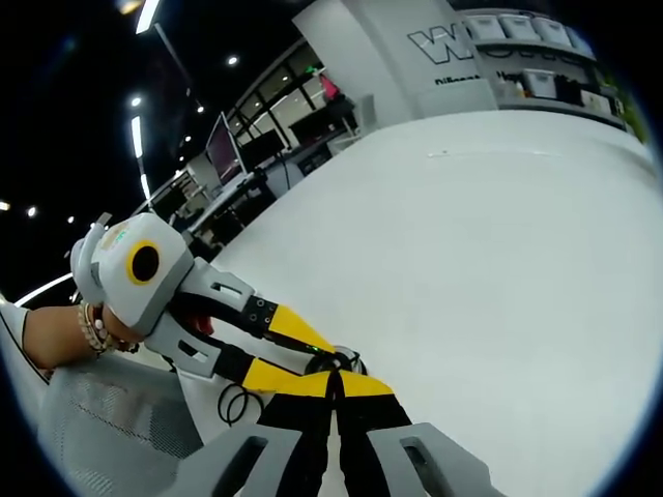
**Determine the additional camera distance of point x=243, y=95 over point x=447, y=374.
[A] 161.7 cm [B] 860.2 cm [C] 282.3 cm [D] 492.7 cm**
[C] 282.3 cm

**please estimate depth for point x=372, y=335
[A] 35.0 cm [B] 16.1 cm**
[B] 16.1 cm

**Compute the depth of point x=323, y=145 in camera coordinates.
[A] 309.5 cm [B] 202.0 cm [C] 474.1 cm**
[B] 202.0 cm

**Point x=406, y=84 vs point x=299, y=235, which is nearer the lens?
[A] point x=299, y=235 [B] point x=406, y=84**
[A] point x=299, y=235

**how far away is point x=304, y=357 from the camera in this shot
[A] 17.3 cm [B] 35.0 cm**
[A] 17.3 cm

**Point x=447, y=374 from point x=299, y=235, distance?
[A] 30.2 cm [B] 50.5 cm**
[A] 30.2 cm

